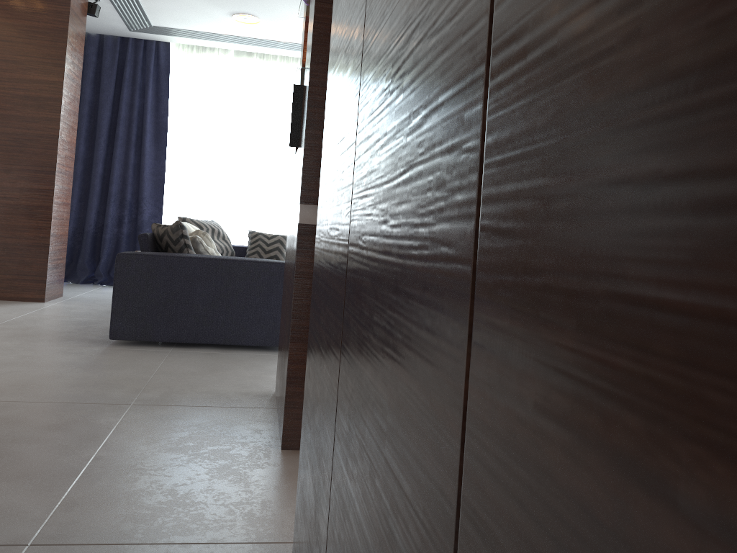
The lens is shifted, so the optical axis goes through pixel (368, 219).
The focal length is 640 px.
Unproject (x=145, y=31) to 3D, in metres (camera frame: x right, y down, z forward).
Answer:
(-2.20, -1.86, 6.27)

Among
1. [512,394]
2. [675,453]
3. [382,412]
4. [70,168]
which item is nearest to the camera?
[675,453]

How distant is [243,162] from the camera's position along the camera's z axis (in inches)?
266

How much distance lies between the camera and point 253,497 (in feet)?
5.23

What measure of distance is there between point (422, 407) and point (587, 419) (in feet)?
0.72

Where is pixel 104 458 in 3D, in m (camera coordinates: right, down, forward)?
(-0.74, 0.67, 1.79)

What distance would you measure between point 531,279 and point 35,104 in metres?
5.38

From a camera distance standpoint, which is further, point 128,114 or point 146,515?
point 128,114

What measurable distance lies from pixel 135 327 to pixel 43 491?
1.93 metres

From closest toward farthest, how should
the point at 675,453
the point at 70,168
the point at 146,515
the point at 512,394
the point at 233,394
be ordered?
the point at 675,453
the point at 512,394
the point at 146,515
the point at 233,394
the point at 70,168

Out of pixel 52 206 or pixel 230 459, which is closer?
pixel 230 459

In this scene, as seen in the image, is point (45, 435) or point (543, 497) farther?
point (45, 435)

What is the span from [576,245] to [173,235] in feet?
11.7

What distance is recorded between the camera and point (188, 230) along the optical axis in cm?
474

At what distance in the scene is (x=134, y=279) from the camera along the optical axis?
341 centimetres

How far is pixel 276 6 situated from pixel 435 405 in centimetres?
536

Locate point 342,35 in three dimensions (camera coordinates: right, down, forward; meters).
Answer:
(-0.05, -0.32, 1.12)

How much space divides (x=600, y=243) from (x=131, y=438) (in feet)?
6.67

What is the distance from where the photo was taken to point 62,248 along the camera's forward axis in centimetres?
522

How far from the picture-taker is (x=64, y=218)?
520 centimetres

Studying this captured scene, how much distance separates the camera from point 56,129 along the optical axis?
4.91 metres

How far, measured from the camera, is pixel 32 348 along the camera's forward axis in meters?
3.18

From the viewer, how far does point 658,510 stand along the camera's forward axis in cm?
18
